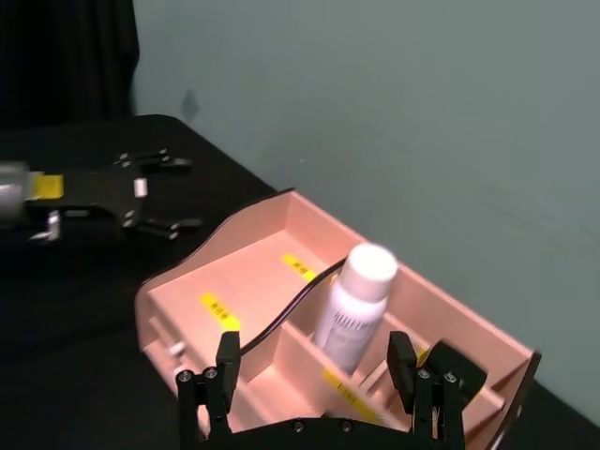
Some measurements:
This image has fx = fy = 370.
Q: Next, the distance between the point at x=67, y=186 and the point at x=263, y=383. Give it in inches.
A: 10 in
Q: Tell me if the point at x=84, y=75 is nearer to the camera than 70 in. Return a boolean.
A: true
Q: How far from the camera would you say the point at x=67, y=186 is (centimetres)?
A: That's 33 cm.
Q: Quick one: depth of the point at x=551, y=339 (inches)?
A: Roughly 17 in.
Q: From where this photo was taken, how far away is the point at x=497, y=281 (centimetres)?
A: Looks like 45 cm.
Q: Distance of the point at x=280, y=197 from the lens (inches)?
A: It's about 16 in away.
